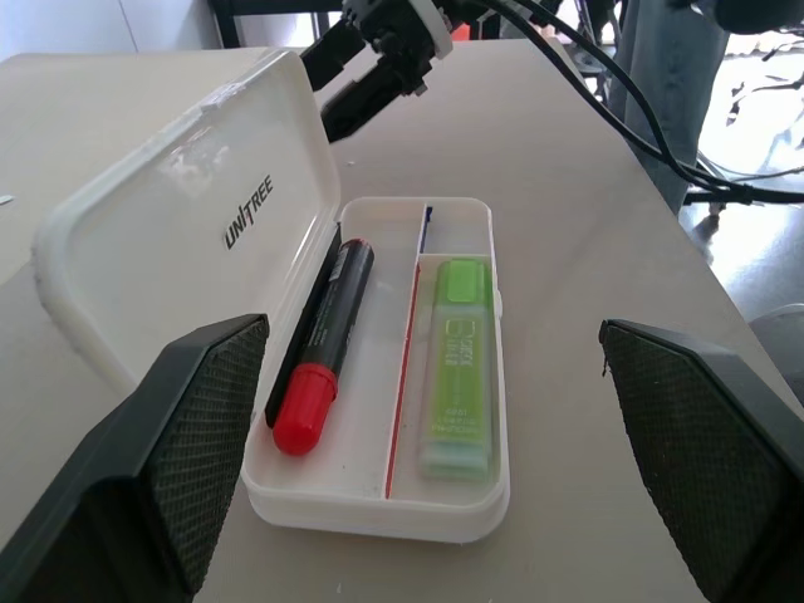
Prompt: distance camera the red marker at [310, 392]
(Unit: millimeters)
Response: 175 millimeters from the camera.

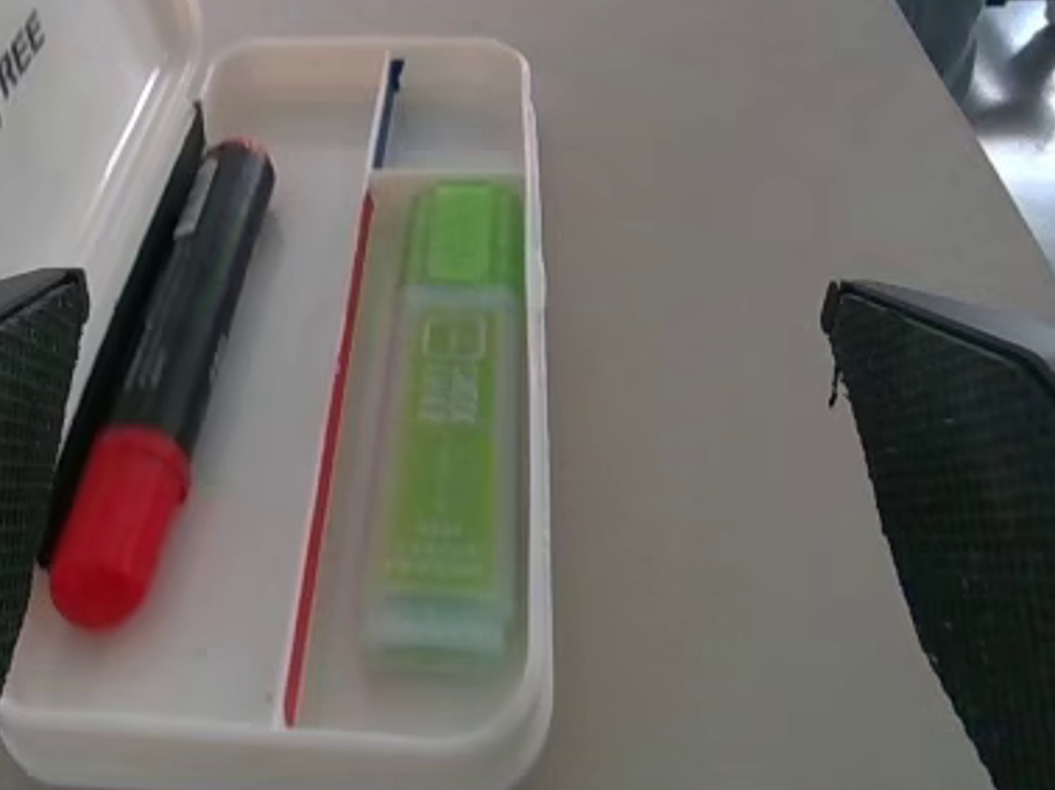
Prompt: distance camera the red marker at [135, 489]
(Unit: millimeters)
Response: 180 millimeters from the camera.

